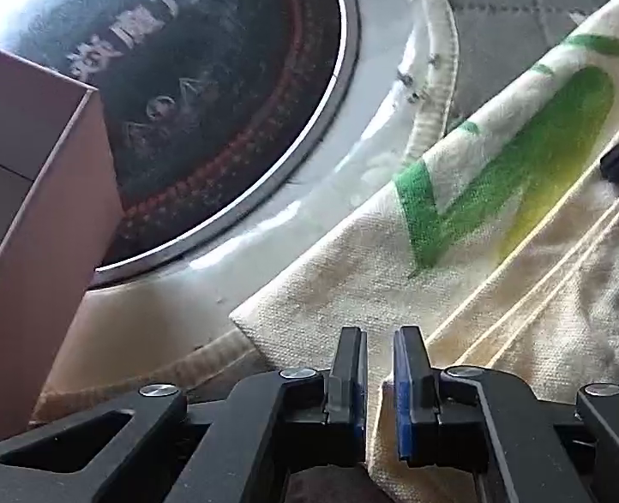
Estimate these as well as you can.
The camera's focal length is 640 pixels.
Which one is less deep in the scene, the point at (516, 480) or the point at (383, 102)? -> point at (516, 480)
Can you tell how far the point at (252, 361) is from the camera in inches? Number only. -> 8.0
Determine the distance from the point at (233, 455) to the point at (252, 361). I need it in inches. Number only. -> 4.8
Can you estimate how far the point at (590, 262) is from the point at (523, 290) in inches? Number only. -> 0.9
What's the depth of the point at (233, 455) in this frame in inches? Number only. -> 3.2
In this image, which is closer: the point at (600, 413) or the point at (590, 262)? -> point at (600, 413)
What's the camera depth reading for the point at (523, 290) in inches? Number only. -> 7.5
